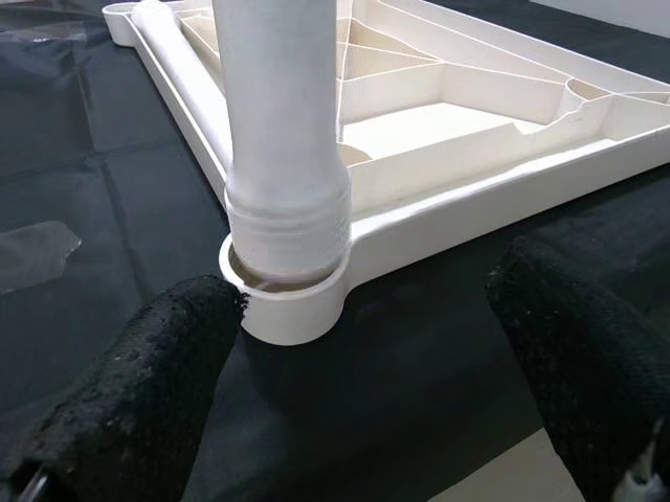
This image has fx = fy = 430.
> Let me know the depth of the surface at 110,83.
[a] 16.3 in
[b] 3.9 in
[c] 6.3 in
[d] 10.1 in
a
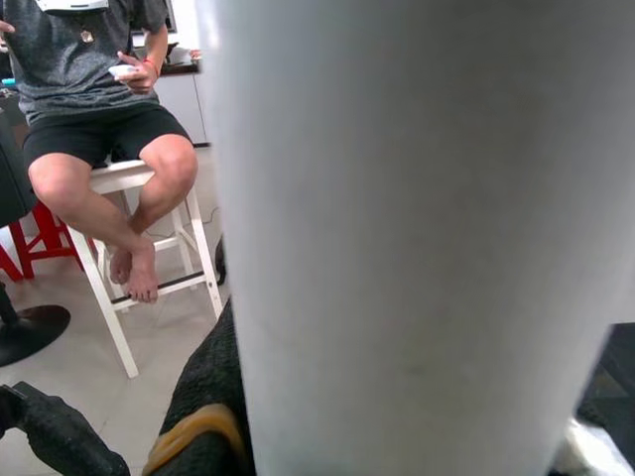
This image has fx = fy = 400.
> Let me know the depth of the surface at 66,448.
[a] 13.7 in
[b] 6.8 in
b
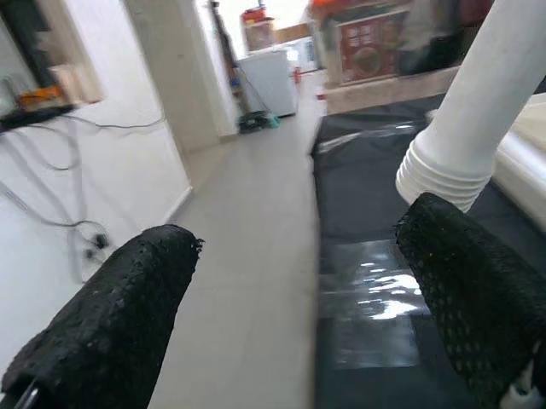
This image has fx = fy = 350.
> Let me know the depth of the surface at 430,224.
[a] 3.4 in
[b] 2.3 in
a
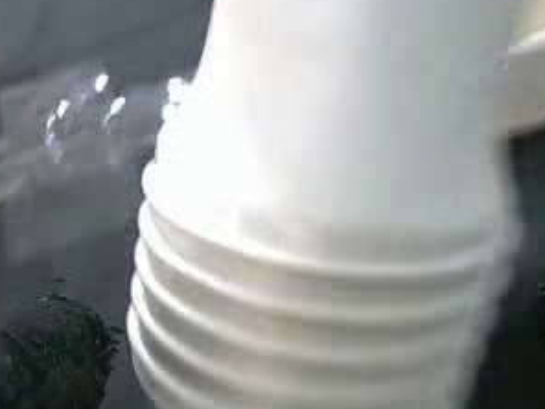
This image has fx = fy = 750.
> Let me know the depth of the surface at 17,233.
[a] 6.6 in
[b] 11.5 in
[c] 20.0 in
b
